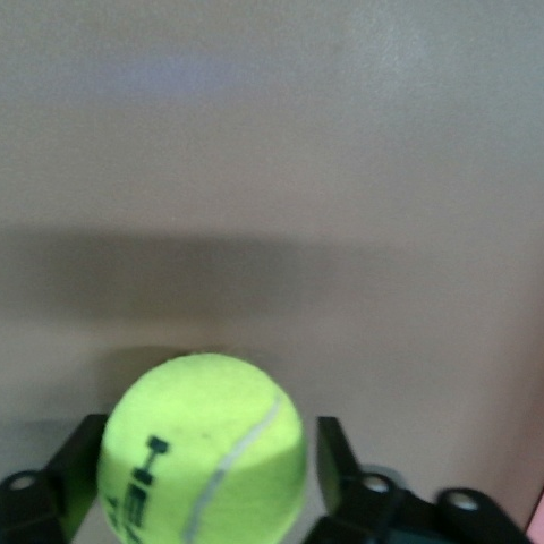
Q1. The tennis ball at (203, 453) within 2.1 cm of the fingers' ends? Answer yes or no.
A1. No

